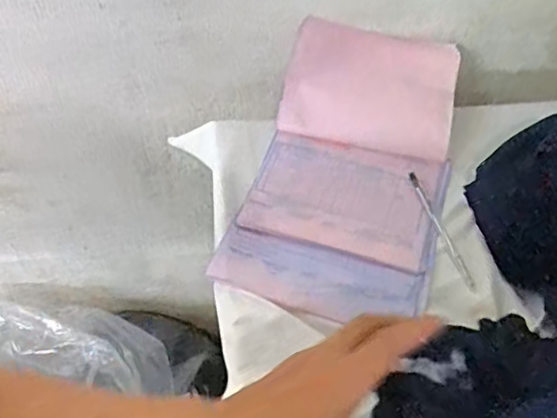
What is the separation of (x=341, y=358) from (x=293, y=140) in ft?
1.170

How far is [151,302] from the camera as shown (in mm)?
1040

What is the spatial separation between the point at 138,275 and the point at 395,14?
590 mm

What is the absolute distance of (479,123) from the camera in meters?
0.712

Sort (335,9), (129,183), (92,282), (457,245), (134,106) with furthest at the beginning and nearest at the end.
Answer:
(92,282)
(129,183)
(134,106)
(335,9)
(457,245)

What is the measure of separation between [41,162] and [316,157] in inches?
14.23

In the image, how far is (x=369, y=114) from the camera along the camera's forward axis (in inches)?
26.39

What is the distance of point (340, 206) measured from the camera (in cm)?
60.5

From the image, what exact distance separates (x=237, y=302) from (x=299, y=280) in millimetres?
60

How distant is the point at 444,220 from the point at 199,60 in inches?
13.47

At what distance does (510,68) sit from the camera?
2.441 feet

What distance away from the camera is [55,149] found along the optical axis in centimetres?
74.8

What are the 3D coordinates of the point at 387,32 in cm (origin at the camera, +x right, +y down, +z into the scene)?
(12.5, -20.3, 67.8)

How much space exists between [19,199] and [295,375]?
57.8 centimetres

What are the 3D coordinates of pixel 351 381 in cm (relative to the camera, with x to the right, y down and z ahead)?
(4.3, 10.2, 35.0)

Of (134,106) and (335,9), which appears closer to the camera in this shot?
(335,9)

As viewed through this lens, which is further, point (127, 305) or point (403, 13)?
point (127, 305)

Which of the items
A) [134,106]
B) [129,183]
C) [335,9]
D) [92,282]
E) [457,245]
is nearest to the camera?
[457,245]

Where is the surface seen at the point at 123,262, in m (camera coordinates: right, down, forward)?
(-0.252, 0.087, 0.962)

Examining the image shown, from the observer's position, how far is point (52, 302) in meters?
1.007

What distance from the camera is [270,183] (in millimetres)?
623

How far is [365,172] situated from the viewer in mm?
646

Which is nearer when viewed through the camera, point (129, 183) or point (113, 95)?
point (113, 95)
